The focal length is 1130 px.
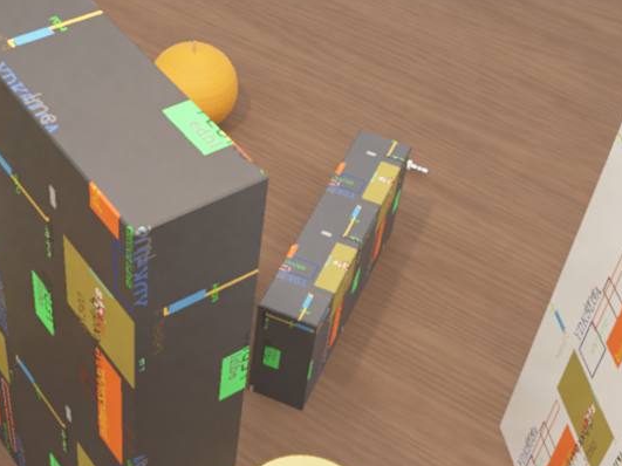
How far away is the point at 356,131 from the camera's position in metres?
0.904

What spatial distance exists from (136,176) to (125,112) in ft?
0.112

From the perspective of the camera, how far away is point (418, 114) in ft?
3.045

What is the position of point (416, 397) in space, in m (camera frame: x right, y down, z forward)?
(0.067, 0.105, 0.724)

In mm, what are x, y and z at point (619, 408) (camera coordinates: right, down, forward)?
(151, 86, 559)

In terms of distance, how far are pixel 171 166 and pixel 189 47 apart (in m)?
0.477

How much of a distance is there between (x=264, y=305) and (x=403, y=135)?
0.977 ft

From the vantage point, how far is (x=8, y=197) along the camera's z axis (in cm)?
46.5

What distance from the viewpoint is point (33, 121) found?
0.405 metres

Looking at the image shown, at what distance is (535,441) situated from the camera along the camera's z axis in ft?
2.169

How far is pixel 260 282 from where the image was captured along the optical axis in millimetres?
778

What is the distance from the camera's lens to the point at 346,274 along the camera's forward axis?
26.91 inches

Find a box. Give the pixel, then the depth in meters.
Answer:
(327, 271), 0.678 meters

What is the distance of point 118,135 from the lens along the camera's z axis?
402 millimetres
